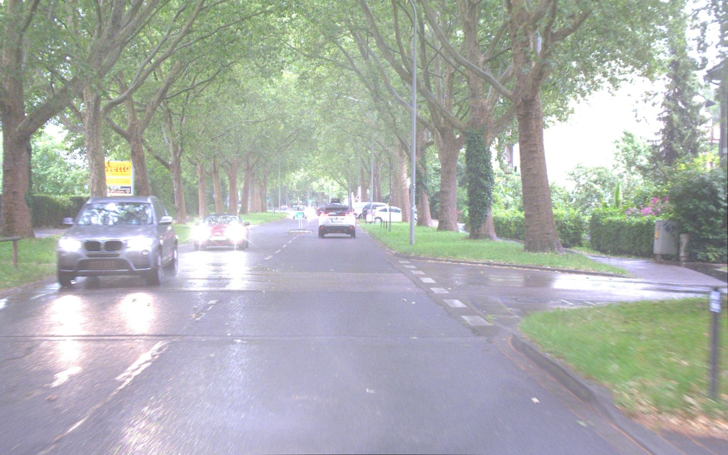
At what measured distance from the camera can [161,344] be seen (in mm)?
13534

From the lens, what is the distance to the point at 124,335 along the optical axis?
14.4 m

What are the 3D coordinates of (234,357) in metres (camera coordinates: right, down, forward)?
(-1.24, 1.30, 12.63)

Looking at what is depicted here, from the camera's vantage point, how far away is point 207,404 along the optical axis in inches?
387

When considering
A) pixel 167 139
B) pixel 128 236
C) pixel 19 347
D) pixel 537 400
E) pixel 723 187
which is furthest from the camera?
pixel 167 139

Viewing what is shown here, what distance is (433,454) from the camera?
7986mm

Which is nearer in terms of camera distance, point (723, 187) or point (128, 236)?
point (128, 236)

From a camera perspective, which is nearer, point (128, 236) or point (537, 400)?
point (537, 400)

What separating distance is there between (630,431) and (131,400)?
375 centimetres

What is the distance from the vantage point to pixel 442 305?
19.5 metres

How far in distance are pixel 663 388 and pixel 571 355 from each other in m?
2.23

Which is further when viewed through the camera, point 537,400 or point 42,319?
point 42,319

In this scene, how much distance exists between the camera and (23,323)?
15.8 meters

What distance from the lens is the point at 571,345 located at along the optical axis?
1212cm

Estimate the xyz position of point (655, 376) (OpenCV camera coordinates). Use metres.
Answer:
(2.27, 1.18, 10.04)

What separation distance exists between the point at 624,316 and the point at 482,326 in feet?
6.23

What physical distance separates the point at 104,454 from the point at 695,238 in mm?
31961

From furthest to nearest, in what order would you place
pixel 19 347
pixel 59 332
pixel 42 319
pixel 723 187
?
pixel 723 187, pixel 42 319, pixel 59 332, pixel 19 347

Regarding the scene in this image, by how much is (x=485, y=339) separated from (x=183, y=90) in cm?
5909

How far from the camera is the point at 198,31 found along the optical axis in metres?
57.8

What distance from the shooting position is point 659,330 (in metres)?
14.5

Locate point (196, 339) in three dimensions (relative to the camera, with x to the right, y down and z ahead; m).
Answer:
(-1.80, 1.26, 14.12)

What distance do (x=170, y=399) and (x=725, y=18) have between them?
28.9 m
